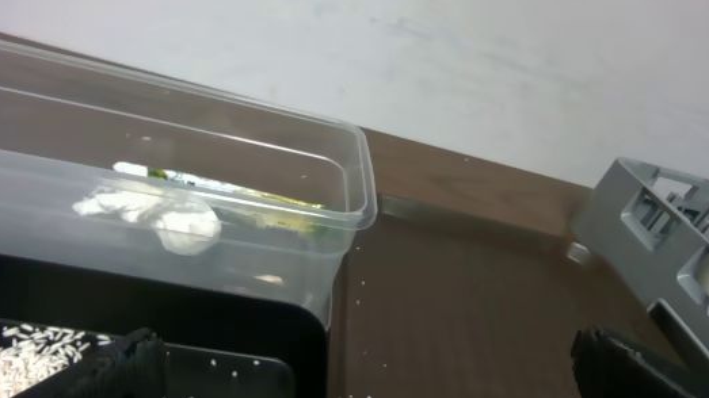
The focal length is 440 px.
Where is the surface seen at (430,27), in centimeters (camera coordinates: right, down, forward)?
(9.5, -21.5, 54.6)

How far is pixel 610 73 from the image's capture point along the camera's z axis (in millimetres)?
575

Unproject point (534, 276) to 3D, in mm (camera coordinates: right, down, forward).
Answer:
(177, 76, 425)

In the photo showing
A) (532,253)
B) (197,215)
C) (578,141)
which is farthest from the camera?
(578,141)

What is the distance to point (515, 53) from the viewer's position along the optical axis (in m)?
0.561

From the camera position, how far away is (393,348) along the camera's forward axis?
0.306 m

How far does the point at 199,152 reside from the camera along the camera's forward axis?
0.351m

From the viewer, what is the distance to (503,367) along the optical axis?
318 mm

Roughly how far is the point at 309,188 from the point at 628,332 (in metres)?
0.314

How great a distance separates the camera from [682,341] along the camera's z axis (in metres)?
0.370

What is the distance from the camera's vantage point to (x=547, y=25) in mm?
543

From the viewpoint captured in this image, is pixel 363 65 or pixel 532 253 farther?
pixel 363 65

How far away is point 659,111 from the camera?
0.602 metres

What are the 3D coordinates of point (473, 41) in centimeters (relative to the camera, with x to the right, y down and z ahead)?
(15.2, -20.1, 55.3)

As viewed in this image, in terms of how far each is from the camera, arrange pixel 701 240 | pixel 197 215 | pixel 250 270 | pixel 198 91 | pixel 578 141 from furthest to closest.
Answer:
1. pixel 578 141
2. pixel 701 240
3. pixel 198 91
4. pixel 250 270
5. pixel 197 215

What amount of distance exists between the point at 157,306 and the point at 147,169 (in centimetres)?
11.6

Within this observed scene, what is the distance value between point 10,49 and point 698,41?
737mm

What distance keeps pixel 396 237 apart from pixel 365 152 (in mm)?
132

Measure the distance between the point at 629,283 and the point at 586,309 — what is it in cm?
7.1

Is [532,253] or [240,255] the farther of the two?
[532,253]

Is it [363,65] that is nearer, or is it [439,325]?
[439,325]

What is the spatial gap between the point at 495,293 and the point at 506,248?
3.19 inches

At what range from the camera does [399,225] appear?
0.437 meters
